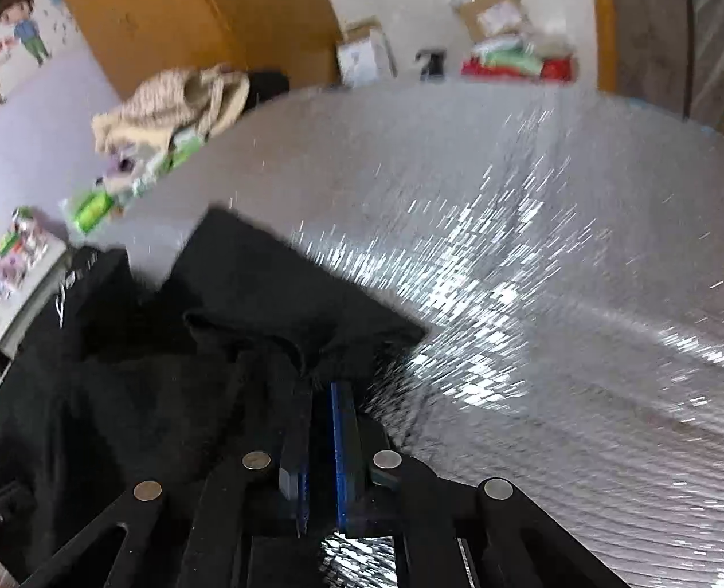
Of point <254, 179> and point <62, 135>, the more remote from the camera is point <62, 135>.
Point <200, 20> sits 684mm from the camera.
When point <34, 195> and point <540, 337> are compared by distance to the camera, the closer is point <540, 337>.
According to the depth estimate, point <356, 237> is 213mm from the camera.
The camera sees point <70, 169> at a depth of 1026mm.
